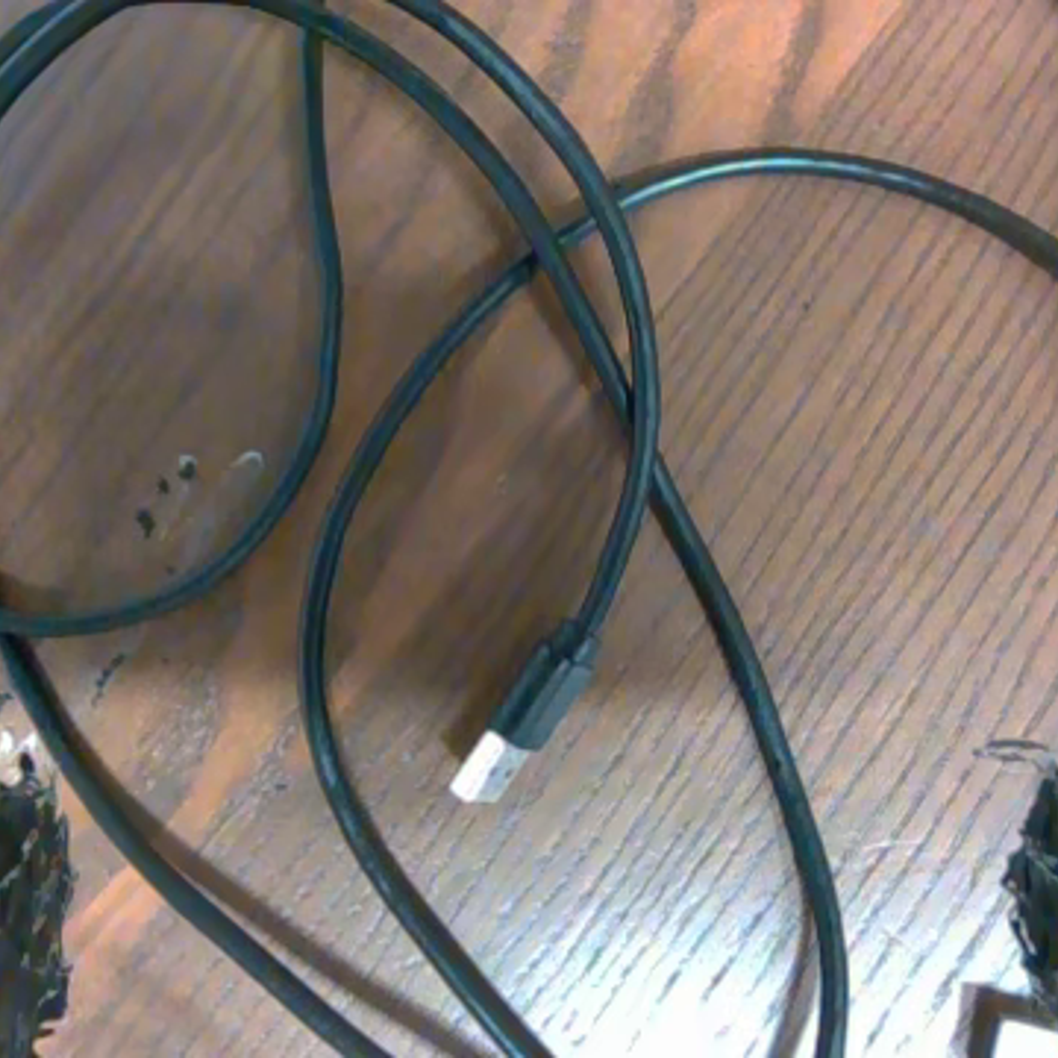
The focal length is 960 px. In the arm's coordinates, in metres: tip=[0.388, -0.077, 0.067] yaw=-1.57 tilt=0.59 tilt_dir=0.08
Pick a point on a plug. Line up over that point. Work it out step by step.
Plug: pixel (553, 677)
Going straight down, the gripper lands at: (548, 788)
Error right in the image ~ 0.001 m
Error up in the image ~ 0.020 m
Image right, in the arm's axes = (cos(yaw), sin(yaw)) = (cos(-1.57), sin(-1.57)) = (0.001, -1.000)
Image up, in the arm's axes = (-sin(yaw), cos(yaw)) = (1.000, 0.001)
Move = error right * image right + error up * image up = 0.001 * (0.001, -1.000) + 0.020 * (1.000, 0.001) = (0.020, -0.001) m
New position = tip + move = (0.388, -0.077) + (0.020, -0.001) = (0.408, -0.078) m
Distance to move = sqrt(0.020**2 + (-0.001)**2) = 0.02002 m
Already lined up (within 0.02 m)? 0.02002 >= 0.02, so no
